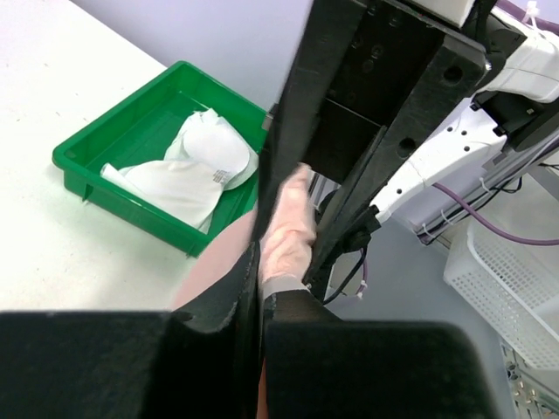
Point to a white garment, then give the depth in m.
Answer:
[205, 157], 0.558 m

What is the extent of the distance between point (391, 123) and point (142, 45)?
0.783 m

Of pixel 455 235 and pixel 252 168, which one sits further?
pixel 455 235

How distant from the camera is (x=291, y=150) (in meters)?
0.154

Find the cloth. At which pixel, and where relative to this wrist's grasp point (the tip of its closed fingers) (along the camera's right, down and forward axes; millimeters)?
(286, 229), offset (10, -10, 1)

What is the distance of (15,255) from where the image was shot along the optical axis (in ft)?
1.205

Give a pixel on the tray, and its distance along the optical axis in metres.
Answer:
(122,196), 0.410 metres

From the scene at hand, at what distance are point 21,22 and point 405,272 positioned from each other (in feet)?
2.802

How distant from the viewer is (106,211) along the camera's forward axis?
1.489 feet

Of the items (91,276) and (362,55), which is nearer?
(362,55)

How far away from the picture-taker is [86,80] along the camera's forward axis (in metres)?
0.585

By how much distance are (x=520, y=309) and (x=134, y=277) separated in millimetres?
712

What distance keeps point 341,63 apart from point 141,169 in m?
0.402

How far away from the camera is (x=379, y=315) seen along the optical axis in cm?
59.2

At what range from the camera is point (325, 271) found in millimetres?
534

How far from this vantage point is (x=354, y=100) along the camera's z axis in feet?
0.513

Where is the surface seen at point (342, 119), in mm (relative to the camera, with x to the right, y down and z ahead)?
(31, -44, 164)

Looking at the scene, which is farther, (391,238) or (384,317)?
(391,238)

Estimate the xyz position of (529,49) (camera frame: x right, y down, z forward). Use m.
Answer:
(0.218, -0.141, 0.294)

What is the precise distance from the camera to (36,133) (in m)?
0.471
